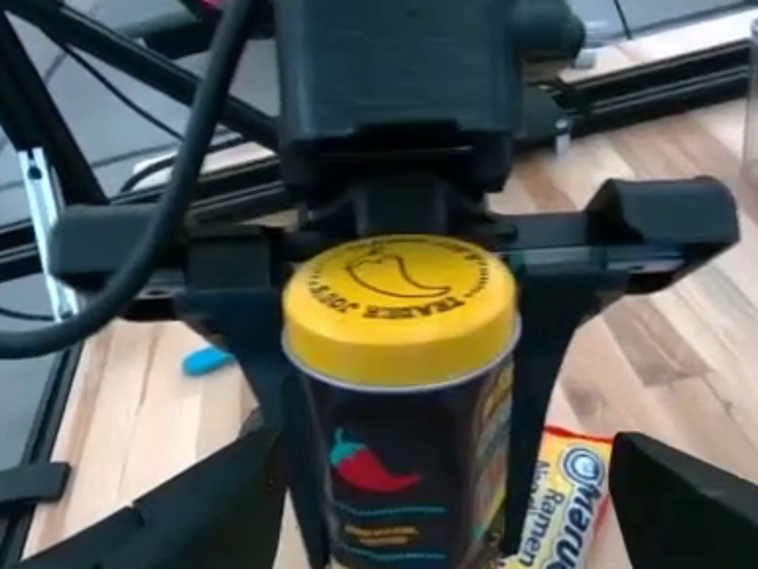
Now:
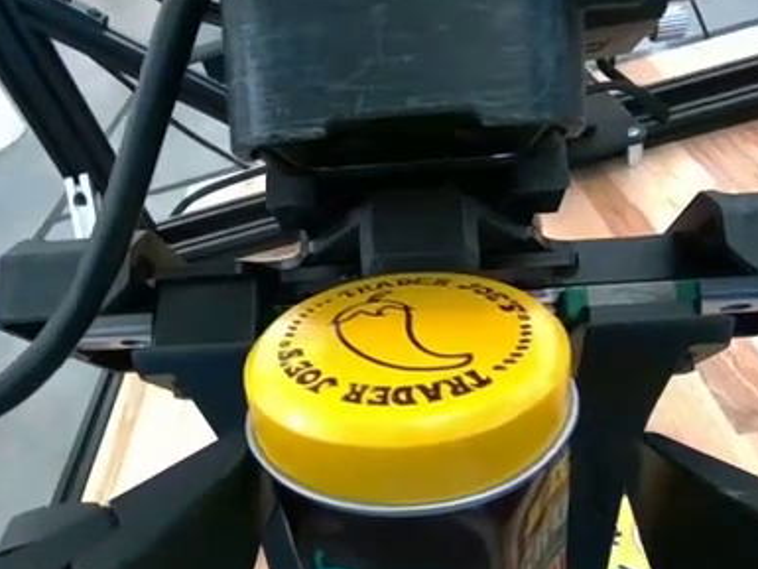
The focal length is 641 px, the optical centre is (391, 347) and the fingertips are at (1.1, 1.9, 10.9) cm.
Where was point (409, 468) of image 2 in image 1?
[407, 359]
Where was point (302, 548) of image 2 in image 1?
[324, 429]
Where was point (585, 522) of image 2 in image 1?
[521, 423]
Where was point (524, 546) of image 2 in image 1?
[482, 427]
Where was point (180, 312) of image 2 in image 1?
[207, 265]
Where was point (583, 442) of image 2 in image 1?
[528, 363]
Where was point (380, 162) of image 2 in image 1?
[372, 151]
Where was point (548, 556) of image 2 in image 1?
[497, 441]
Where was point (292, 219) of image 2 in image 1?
[297, 194]
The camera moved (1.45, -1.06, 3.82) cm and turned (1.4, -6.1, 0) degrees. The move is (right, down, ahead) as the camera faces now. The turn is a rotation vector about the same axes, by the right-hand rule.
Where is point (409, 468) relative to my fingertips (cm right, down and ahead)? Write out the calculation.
In image 1: (407, 359)
Lens distortion: small
With the camera's turn undone = (407, 359) rotated by (-1.4, 6.1, 0) degrees = (476, 375)
Parallax in y = 375 − 468 = -93 px
Pixels from centre = 375 − 347 = 28 px
Depth = (focal length × move down − pixels from centre × move ahead) ÷ parallax = (641 × (-1.06) − 28 × 3.82) ÷ (-93) = (-679.46 − 106.96) ÷ (-93) = -786.42 ÷ (-93) = 8.5 cm
Right of the camera = (x − centre x) × depth ÷ focal length = (409 − 391) × 8.5 ÷ 641 = 0.2 cm
Down from the camera = (y − centre y) × depth ÷ focal length = (468 − 347) × 8.5 ÷ 641 = 1.6 cm
Offset = (right, down, depth) − fingertips = (0.2, 1.6, 8.5) − (1.1, 1.9, 10.9) = (-0.9, -0.3, -2.4) cm
Between the fingers? maybe
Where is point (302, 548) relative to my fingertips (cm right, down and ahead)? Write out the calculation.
In image 1: (324, 429)
Lens distortion: small
With the camera's turn undone = (324, 429) rotated by (-1.4, 6.1, 0) degrees = (392, 444)
Parallax in y = 444 − 548 = -104 px
Pixels from centre = 444 − 347 = 97 px
Depth = (focal length × move down − pixels from centre × move ahead) ÷ parallax = (641 × (-1.06) − 97 × 3.82) ÷ (-104) = (-679.46 − 370.54) ÷ (-104) = -1050 ÷ (-104) = 10.1 cm
Right of the camera = (x − centre x) × depth ÷ focal length = (302 − 391) × 10.1 ÷ 641 = -1.4 cm
Down from the camera = (y − centre y) × depth ÷ focal length = (548 − 347) × 10.1 ÷ 641 = 3.2 cm
Offset = (right, down, depth) − fingertips = (-1.4, 3.2, 10.1) − (1.1, 1.9, 10.9) = (-2.5, 1.3, -0.8) cm
Between the fingers? maybe
